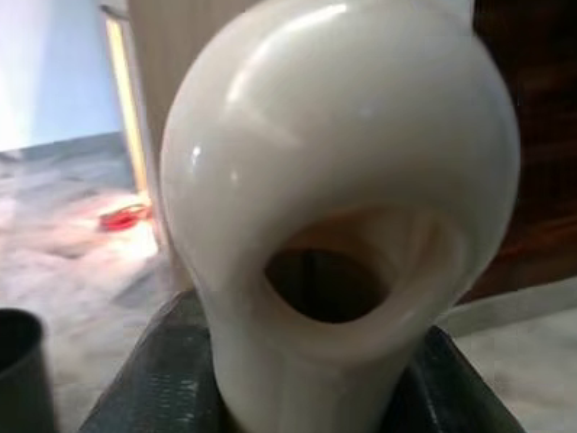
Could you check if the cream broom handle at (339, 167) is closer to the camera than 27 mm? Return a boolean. False
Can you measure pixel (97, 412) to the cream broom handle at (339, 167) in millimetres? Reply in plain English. About 38 mm, straight-line.
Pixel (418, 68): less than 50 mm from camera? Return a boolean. False
